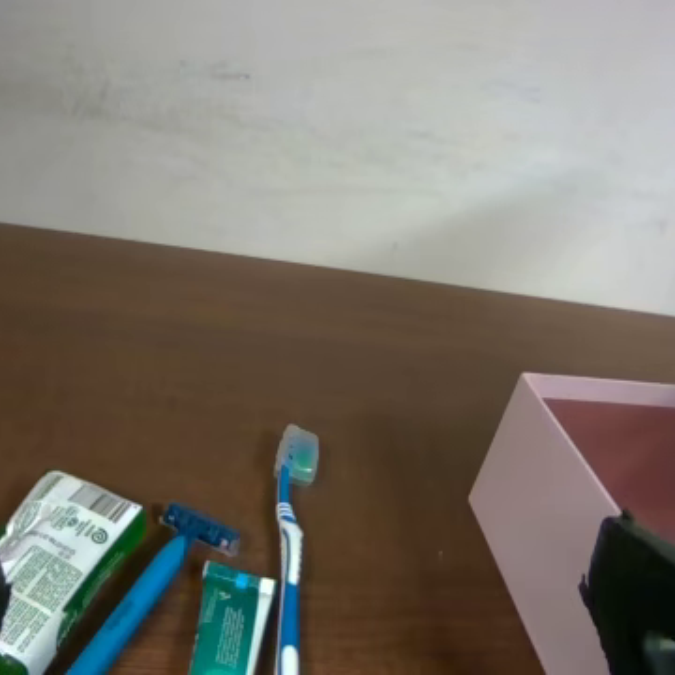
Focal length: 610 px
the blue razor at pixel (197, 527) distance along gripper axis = 15.7 centimetres
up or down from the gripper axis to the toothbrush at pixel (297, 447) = Down
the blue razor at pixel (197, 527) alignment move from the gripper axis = Left: 5.1 centimetres, then down: 14.3 centimetres
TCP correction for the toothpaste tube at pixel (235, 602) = Left: 2.9 centimetres, then down: 14.9 centimetres
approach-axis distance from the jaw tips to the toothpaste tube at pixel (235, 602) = 11.8 centimetres
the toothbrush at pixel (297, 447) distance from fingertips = 26.6 centimetres
